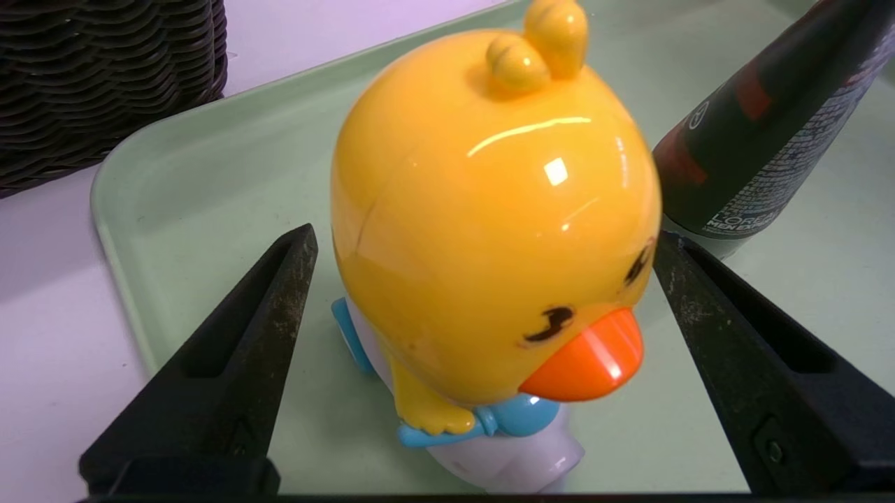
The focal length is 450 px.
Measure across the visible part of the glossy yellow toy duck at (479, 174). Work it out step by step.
True size: about 5.4 cm
Edge pixels: (427, 44), (570, 400)
Size in the image = sqrt((570 - 427)^2 + (400 - 44)^2) = 384 px
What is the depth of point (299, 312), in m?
0.11
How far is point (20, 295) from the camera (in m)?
0.16
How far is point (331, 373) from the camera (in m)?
0.15
